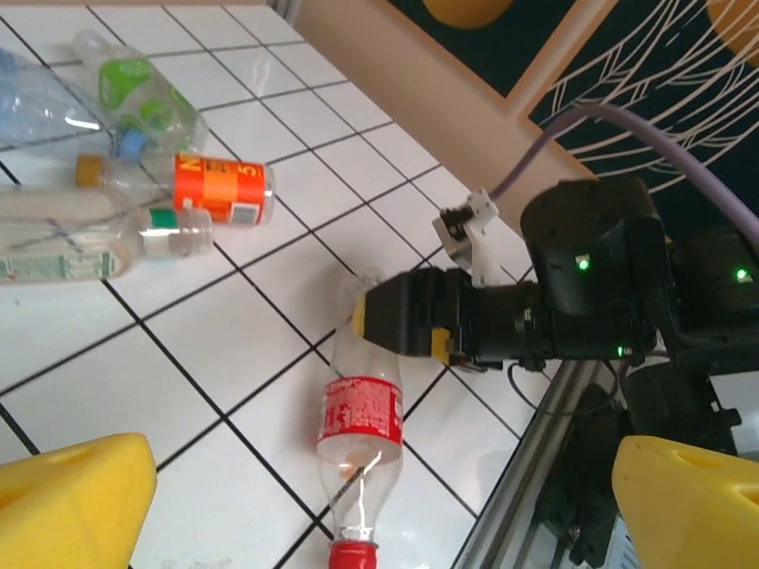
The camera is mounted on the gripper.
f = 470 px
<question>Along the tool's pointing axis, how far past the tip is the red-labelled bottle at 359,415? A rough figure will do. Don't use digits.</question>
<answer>one hundred eighty-six millimetres</answer>
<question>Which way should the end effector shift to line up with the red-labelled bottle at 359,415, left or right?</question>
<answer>left</answer>
